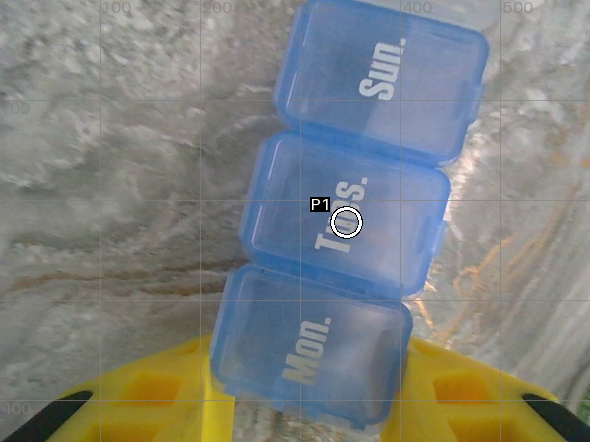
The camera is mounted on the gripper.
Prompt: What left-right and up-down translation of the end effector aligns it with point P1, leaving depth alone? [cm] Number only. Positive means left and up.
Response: -0.8, 4.0

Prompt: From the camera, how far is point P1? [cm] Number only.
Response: 7.2

